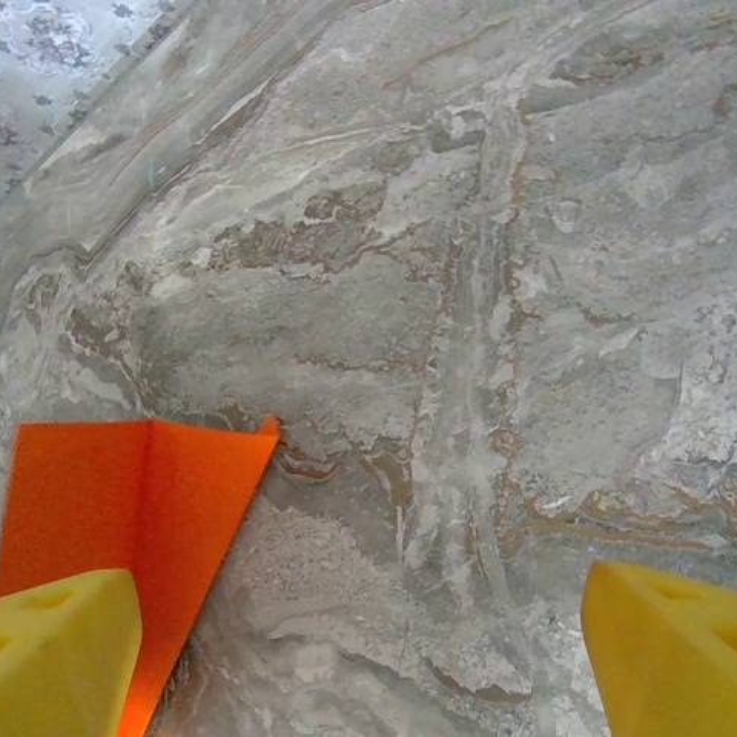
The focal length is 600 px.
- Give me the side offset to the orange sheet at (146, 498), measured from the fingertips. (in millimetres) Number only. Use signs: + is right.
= -112
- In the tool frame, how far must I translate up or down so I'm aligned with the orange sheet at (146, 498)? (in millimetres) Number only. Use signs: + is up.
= -128
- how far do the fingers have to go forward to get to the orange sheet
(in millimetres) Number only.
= 192
